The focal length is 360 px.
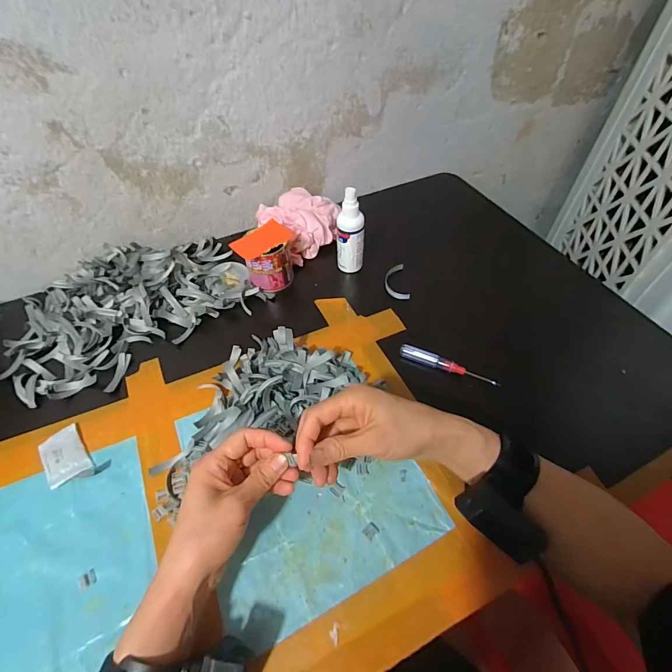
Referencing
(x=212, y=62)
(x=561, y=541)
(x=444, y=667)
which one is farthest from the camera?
(x=444, y=667)

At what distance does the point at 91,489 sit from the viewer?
37.5cm

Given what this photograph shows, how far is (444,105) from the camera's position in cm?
64.7

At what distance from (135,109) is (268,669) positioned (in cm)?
60.7

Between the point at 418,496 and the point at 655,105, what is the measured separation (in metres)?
0.756

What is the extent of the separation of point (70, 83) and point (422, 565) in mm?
630

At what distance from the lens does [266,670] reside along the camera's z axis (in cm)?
28.9

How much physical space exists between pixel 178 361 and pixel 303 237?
261 millimetres

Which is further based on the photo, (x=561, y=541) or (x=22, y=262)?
(x=22, y=262)

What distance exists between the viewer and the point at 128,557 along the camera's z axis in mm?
338

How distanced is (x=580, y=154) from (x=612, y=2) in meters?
0.300

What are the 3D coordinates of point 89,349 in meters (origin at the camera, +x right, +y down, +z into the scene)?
(-0.325, 0.017, 0.481)

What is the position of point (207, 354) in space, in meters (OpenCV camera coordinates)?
(-0.172, 0.025, 0.491)

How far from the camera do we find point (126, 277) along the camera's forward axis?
0.511 metres

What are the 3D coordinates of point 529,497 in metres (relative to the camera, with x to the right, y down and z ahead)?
(0.161, 0.134, 0.304)

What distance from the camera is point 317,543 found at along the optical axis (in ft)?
1.129

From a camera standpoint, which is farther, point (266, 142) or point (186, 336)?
point (266, 142)

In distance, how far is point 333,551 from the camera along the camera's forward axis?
0.340 metres

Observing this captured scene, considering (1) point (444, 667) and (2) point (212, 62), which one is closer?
(2) point (212, 62)

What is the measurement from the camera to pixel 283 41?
0.474 metres

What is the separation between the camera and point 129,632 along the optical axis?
25.0cm

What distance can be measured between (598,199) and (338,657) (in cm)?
89.8

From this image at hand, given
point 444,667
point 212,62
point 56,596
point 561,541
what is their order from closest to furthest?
point 561,541, point 56,596, point 212,62, point 444,667
